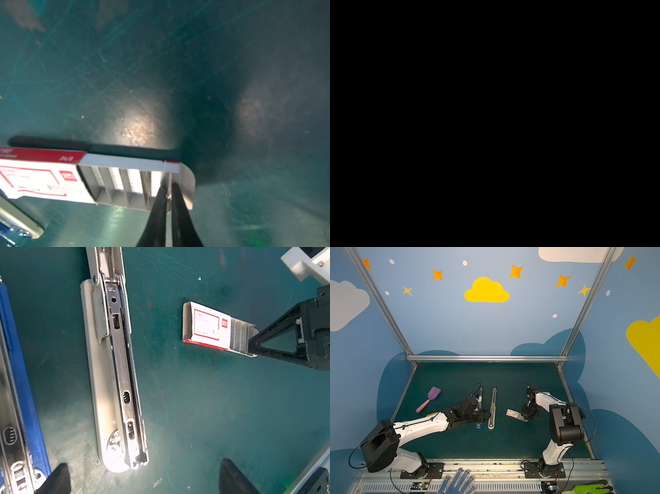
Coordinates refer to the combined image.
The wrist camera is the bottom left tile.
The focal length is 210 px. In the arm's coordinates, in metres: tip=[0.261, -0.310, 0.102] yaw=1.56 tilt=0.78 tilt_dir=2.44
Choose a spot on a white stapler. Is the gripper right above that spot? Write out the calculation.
White stapler: at (112, 342)
Where the gripper would land: (77, 427)
Offset right in the picture ≈ 0.016 m
Offset up in the picture ≈ 0.062 m
Picture right, in the arm's axes = (cos(yaw), sin(yaw)) = (cos(1.56), sin(1.56)) = (0.011, 1.000)
Picture up, in the arm's axes = (-sin(yaw), cos(yaw)) = (-1.000, 0.011)
Move = offset right × picture right + offset up × picture up = 0.016 × (0.011, 1.000) + 0.062 × (-1.000, 0.011) = (-0.062, 0.017) m
Goal = tip + move = (0.261, -0.310) + (-0.062, 0.017) = (0.199, -0.293) m
Length of the move = √((-0.062)² + 0.017²) = 0.064 m
Lined up (within 0.02 m)? 0.064 ≥ 0.02, so no
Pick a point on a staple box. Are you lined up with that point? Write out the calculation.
Staple box: at (205, 325)
Where the gripper would land: (77, 427)
Offset right in the picture ≈ 0.135 m
Offset up in the picture ≈ 0.088 m
Picture right, in the arm's axes = (cos(yaw), sin(yaw)) = (cos(1.56), sin(1.56)) = (0.011, 1.000)
Picture up, in the arm's axes = (-sin(yaw), cos(yaw)) = (-1.000, 0.011)
Move = offset right × picture right + offset up × picture up = 0.135 × (0.011, 1.000) + 0.088 × (-1.000, 0.011) = (-0.087, 0.136) m
Goal = tip + move = (0.261, -0.310) + (-0.087, 0.136) = (0.174, -0.174) m
Length of the move = √((-0.087)² + 0.136²) = 0.161 m
Lined up (within 0.02 m)? 0.161 ≥ 0.02, so no
